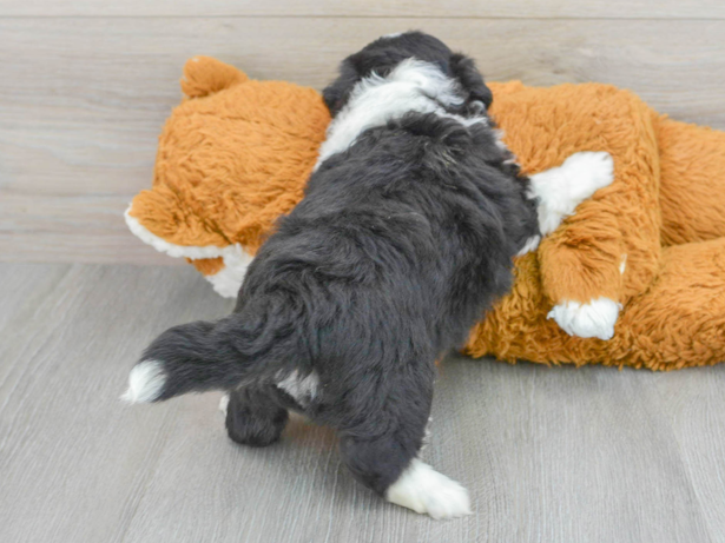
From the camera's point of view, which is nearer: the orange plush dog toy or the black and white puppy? black and white puppy
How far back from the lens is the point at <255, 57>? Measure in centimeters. 89.0
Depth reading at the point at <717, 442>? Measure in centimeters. 73.1
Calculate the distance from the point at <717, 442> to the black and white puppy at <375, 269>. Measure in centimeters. 26.0
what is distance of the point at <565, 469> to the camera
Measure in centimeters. 70.5
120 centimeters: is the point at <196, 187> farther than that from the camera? no
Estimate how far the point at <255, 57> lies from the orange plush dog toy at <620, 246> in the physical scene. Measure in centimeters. 33.1
